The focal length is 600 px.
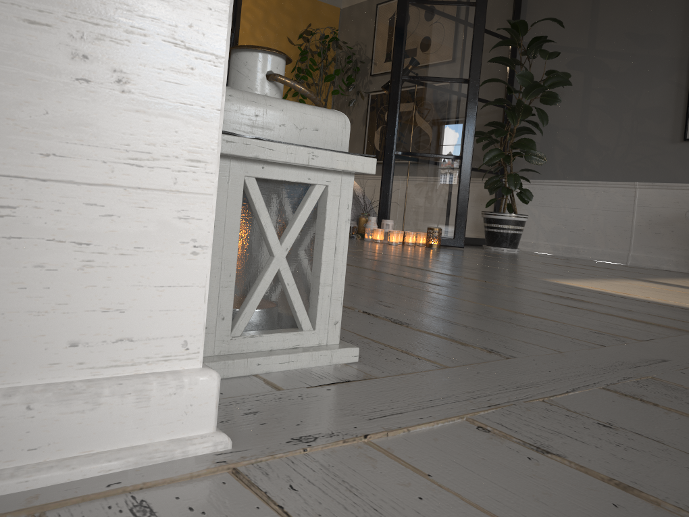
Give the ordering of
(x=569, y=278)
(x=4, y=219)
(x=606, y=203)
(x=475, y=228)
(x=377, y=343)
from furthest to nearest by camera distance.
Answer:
(x=475, y=228) > (x=606, y=203) > (x=569, y=278) > (x=377, y=343) > (x=4, y=219)

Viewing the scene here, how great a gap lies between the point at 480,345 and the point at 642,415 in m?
0.37

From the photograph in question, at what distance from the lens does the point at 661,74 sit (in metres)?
4.14

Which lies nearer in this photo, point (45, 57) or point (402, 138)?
point (45, 57)

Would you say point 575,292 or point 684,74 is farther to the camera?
point 684,74

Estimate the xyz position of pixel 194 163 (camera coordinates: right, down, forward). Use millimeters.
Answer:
(-140, -88, 551)

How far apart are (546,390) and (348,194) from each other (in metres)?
0.41

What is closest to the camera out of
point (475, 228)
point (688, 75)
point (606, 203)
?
point (688, 75)

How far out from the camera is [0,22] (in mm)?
442

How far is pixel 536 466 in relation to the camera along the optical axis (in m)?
0.62

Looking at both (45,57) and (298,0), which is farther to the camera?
(298,0)

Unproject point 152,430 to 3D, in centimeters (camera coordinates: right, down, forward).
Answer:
(-17, 15, 55)

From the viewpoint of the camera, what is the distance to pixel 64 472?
0.49 m

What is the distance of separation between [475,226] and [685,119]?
173 cm

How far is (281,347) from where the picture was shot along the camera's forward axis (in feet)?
2.90

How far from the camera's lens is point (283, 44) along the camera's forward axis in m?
6.68

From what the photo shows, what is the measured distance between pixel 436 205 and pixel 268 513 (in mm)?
3963

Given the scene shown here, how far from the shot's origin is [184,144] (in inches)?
21.4

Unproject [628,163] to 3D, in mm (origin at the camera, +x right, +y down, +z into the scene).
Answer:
(2077, -696, 4333)

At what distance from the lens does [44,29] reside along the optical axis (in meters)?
0.46

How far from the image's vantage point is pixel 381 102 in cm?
646

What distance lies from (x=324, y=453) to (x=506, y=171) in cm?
432

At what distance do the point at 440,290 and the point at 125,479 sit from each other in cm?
152
